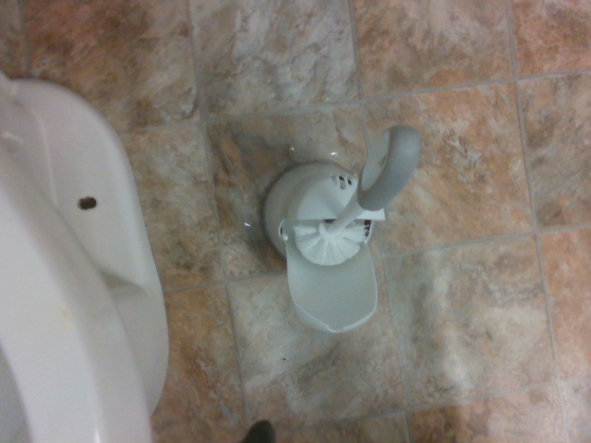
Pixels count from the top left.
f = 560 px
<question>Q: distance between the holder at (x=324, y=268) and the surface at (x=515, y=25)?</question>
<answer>391 millimeters</answer>
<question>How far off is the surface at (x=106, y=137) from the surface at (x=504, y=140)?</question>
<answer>472 millimeters</answer>
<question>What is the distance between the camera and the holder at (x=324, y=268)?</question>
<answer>579 millimeters</answer>
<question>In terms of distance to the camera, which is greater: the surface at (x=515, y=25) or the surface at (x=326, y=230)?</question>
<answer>The surface at (x=515, y=25)</answer>
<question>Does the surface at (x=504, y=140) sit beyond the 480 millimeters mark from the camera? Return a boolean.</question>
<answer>True</answer>
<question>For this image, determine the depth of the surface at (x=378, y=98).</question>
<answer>677 millimeters</answer>
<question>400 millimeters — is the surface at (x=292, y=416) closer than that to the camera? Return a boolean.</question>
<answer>False</answer>
